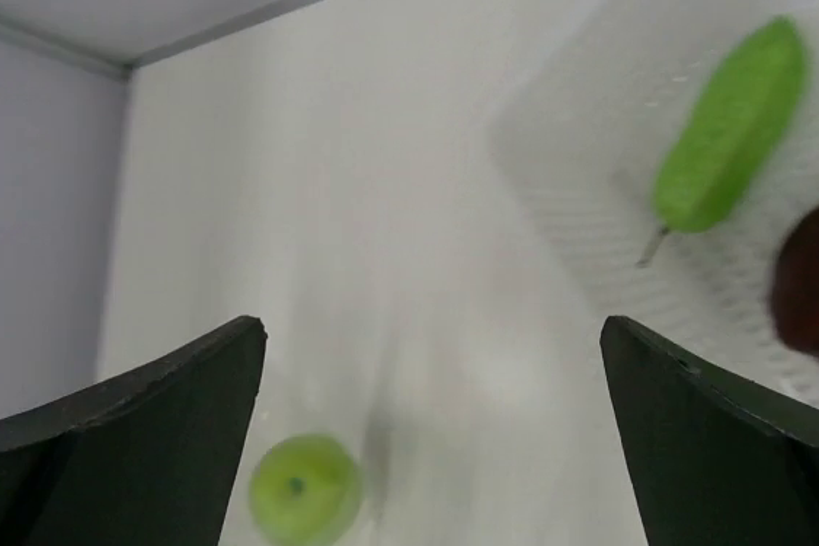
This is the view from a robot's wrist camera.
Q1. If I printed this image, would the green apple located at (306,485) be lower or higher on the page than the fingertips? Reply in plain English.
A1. The green apple located at (306,485) is lower in the image.

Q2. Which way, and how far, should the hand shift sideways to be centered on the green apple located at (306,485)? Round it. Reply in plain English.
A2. With respect to the gripper tips, the lateral displacement of the green apple located at (306,485) is 0.09 m left.

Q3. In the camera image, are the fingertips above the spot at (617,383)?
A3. Yes.

